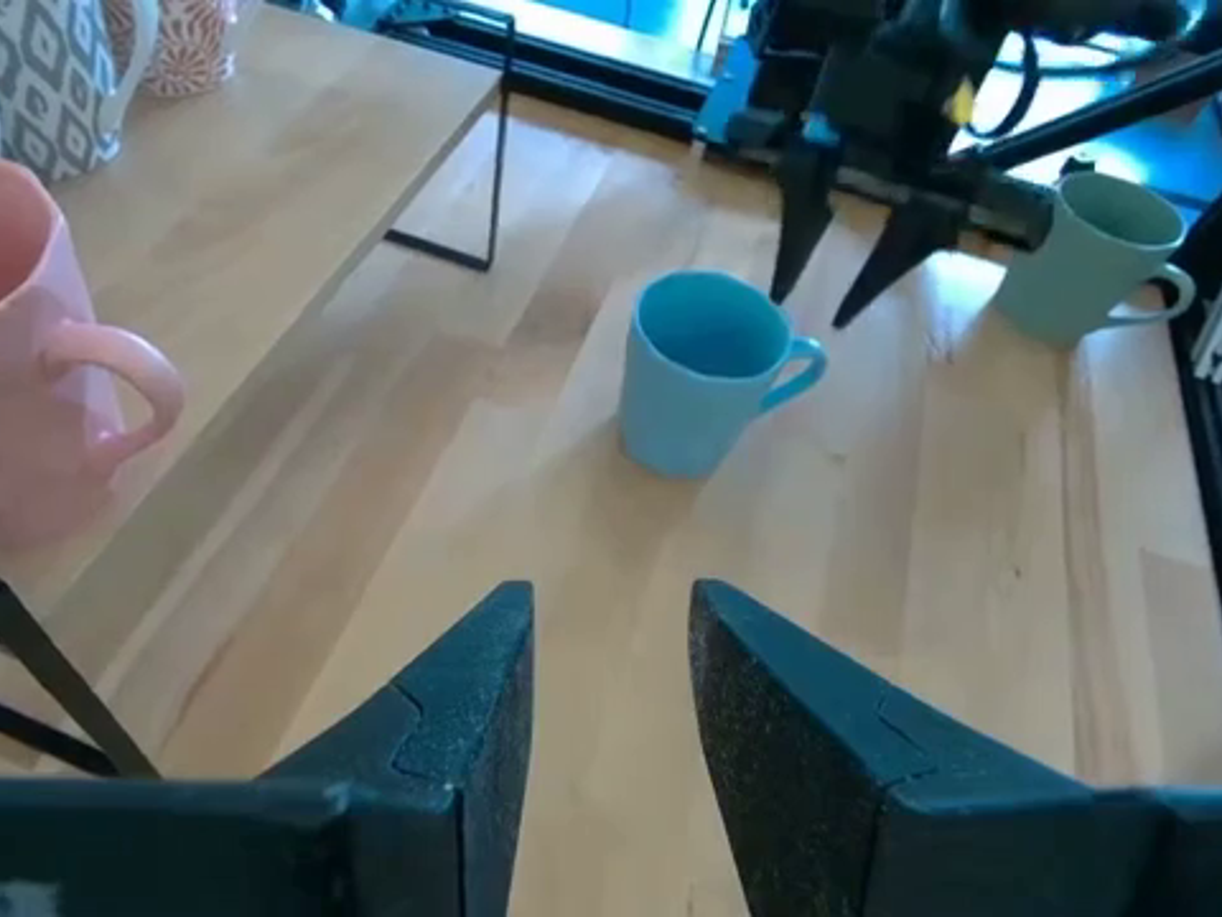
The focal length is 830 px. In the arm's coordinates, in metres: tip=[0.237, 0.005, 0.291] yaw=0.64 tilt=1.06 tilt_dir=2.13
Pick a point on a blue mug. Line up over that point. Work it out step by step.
Blue mug: at (714, 342)
Going straight down, the gripper lands: below the picture
Error right in the picture: about 0.132 m
Error up in the picture: about 0.327 m
Picture right, in the arm's axes = (cos(yaw), sin(yaw)) = (cos(0.64), sin(0.64)) = (0.802, 0.597)
Picture up, in the arm's axes = (-sin(yaw), cos(yaw)) = (-0.597, 0.802)
Move = error right * picture right + error up * picture up = 0.132 * (0.802, 0.597) + 0.327 * (-0.597, 0.802) = (-0.089, 0.341) m
Goal = tip + move = (0.237, 0.005) + (-0.089, 0.341) = (0.148, 0.346) m
Distance to move = sqrt((-0.089)^2 + 0.341^2) = 0.352 m
Lined up before the move (within 0.02 m)? 0.352 >= 0.02, so no
